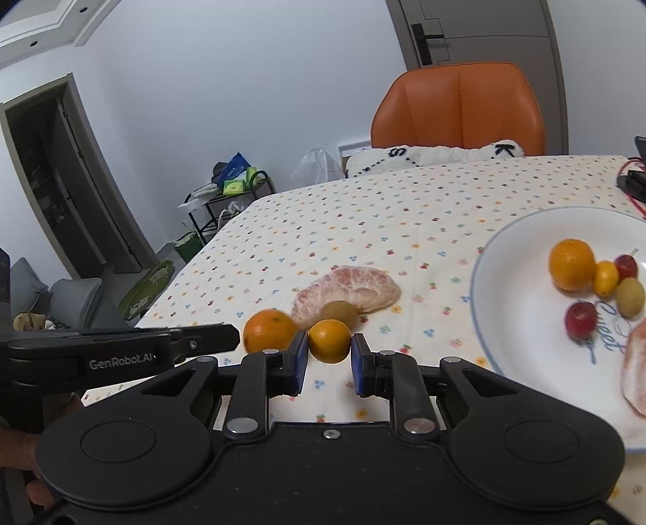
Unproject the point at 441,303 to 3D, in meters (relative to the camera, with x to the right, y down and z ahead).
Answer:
(0.082, 0.027, 0.216)

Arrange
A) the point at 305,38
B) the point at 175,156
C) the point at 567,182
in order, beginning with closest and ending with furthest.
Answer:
1. the point at 567,182
2. the point at 305,38
3. the point at 175,156

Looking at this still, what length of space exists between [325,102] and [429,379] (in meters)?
1.723

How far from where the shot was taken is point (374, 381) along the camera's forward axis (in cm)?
9.5

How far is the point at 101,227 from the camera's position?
228.7cm

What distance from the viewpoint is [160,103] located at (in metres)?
1.693

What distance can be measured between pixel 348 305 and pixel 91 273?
376.3cm

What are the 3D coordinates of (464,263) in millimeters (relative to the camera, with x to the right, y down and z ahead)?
(114, -3, 243)

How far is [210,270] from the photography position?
37.8cm

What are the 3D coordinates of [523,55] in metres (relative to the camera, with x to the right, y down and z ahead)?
(0.985, -1.090, 1.024)

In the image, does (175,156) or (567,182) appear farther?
(175,156)

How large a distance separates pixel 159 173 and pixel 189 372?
2.544 metres

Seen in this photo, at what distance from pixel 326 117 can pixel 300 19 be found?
61.5cm

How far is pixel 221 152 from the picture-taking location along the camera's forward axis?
186.1 centimetres

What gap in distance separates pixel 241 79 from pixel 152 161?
1.073 m

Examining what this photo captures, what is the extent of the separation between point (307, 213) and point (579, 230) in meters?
0.345

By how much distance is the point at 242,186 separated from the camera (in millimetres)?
1746

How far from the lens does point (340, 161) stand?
165.7 cm

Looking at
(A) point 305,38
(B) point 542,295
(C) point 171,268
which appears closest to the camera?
(B) point 542,295

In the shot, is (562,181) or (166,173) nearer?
(562,181)

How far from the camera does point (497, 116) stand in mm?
574

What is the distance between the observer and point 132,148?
1.974 metres
